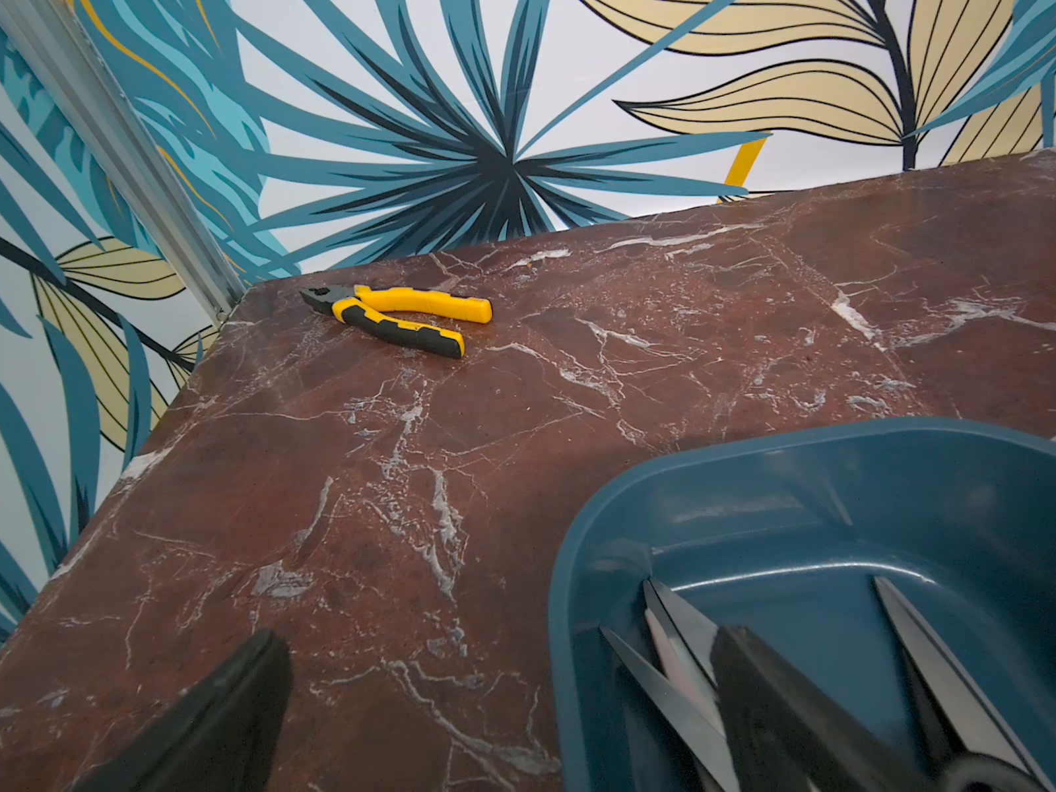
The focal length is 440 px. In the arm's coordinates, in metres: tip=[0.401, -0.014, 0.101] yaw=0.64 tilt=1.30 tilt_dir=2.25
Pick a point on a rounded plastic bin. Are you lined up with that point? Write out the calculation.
Rounded plastic bin: pixel (986, 515)
Going straight down, the gripper lands at: (535, 747)
Gap right in the image ≈ 0.152 m
Gap up in the image ≈ 0.044 m
Image right, in the arm's axes = (cos(yaw), sin(yaw)) = (cos(0.64), sin(0.64)) = (0.802, 0.597)
Image up, in the arm's axes = (-sin(yaw), cos(yaw)) = (-0.597, 0.802)
Move = gap right × image right + gap up × image up = 0.152 × (0.802, 0.597) + 0.044 × (-0.597, 0.802) = (0.096, 0.126) m
Goal = tip + move = (0.401, -0.014) + (0.096, 0.126) = (0.497, 0.112) m
Length of the move = √(0.096² + 0.126²) = 0.158 m
Lined up (within 0.02 m)? 0.158 ≥ 0.02, so no
